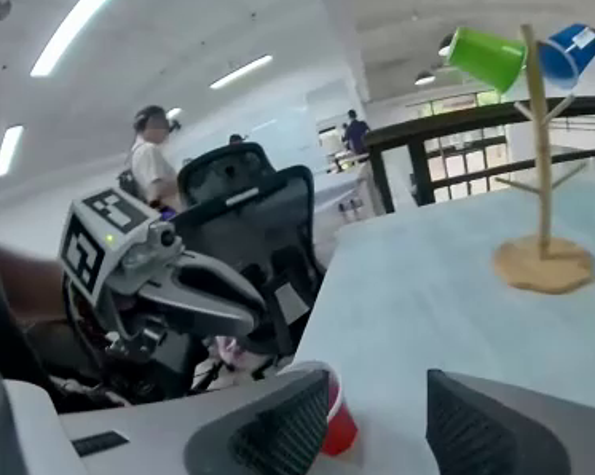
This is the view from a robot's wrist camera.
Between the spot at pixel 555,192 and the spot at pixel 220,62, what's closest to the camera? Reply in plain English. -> Out of the spot at pixel 555,192 and the spot at pixel 220,62, closest to the camera is the spot at pixel 555,192.
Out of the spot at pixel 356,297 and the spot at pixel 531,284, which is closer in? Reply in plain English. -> Depth-wise, of the spot at pixel 356,297 and the spot at pixel 531,284, the nearer is the spot at pixel 531,284.
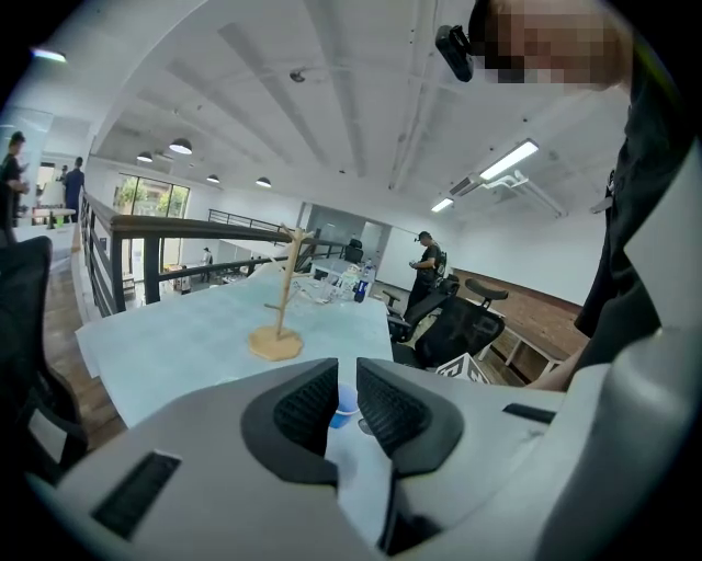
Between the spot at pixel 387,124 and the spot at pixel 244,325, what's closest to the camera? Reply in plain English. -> Out of the spot at pixel 387,124 and the spot at pixel 244,325, closest to the camera is the spot at pixel 244,325.
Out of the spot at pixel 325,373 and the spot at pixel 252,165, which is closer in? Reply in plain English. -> Depth-wise, of the spot at pixel 325,373 and the spot at pixel 252,165, the nearer is the spot at pixel 325,373.
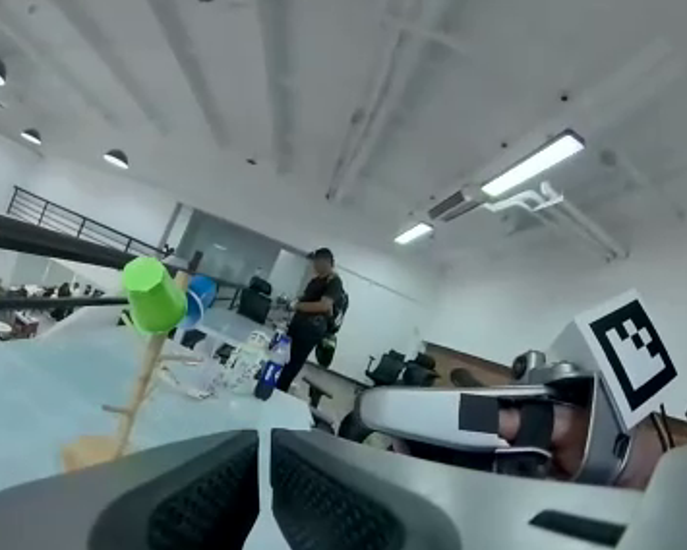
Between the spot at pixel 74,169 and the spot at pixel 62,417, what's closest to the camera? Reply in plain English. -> Out of the spot at pixel 74,169 and the spot at pixel 62,417, closest to the camera is the spot at pixel 62,417.
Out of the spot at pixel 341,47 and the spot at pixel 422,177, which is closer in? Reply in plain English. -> Depth-wise, of the spot at pixel 341,47 and the spot at pixel 422,177, the nearer is the spot at pixel 341,47.
